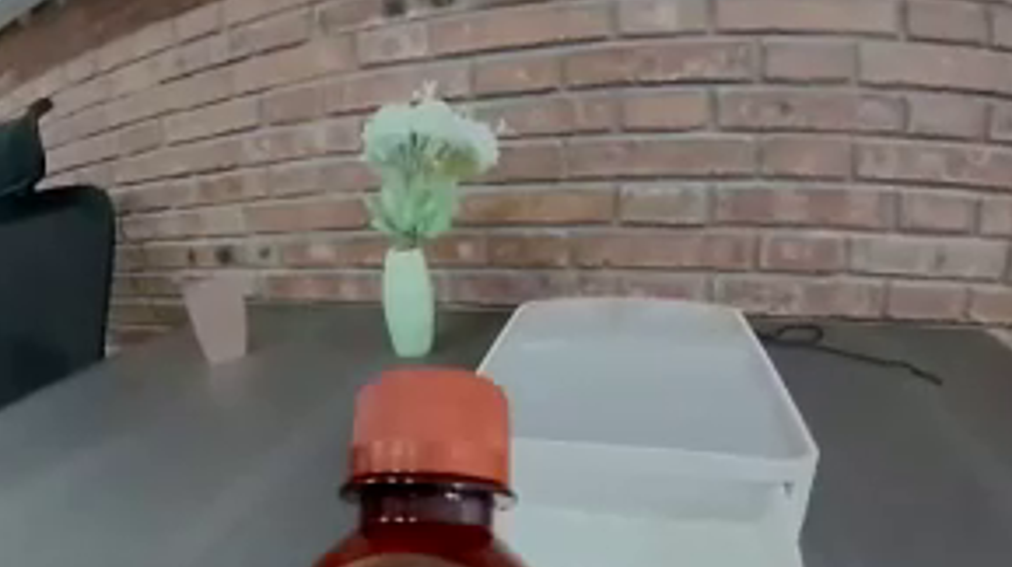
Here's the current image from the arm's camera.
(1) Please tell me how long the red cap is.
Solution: around 2.7 cm
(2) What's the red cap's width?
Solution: around 1.8 cm
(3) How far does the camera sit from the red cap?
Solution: around 8.9 cm
